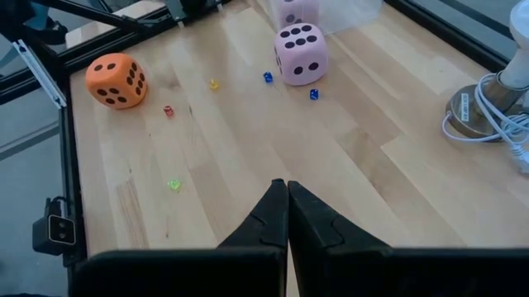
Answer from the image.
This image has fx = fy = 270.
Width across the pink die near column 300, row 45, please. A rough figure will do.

8 centimetres

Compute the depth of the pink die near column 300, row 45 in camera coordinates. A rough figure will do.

44 centimetres

